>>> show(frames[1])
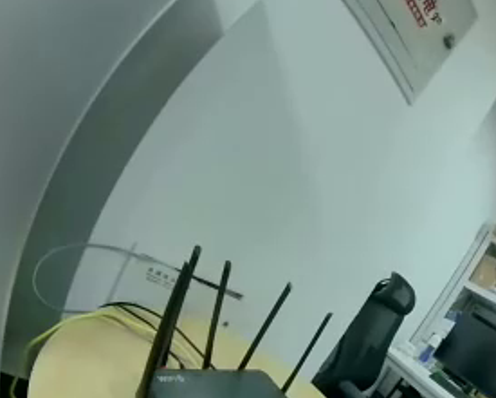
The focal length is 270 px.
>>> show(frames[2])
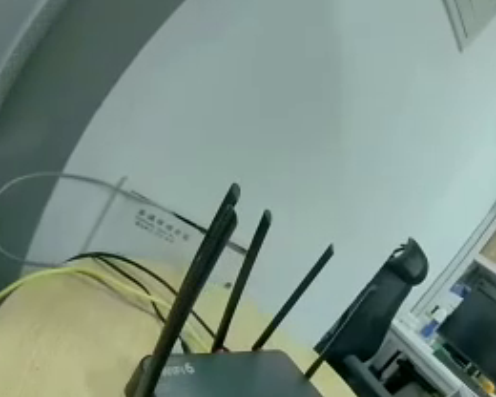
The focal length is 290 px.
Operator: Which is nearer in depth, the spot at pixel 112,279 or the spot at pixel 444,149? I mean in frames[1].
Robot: spot at pixel 112,279
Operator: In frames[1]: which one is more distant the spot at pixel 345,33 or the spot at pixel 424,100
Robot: spot at pixel 424,100
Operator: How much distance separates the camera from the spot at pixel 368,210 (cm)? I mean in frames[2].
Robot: 80.2
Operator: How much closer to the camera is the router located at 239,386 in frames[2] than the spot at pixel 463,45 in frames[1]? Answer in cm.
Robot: 57.4
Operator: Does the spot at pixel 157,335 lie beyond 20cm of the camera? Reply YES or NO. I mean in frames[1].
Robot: YES
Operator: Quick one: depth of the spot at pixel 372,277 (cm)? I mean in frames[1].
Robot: 96.4
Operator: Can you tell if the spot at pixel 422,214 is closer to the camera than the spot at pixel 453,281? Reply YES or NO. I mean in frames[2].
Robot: YES
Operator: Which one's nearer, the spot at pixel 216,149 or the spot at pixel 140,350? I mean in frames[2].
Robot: spot at pixel 140,350
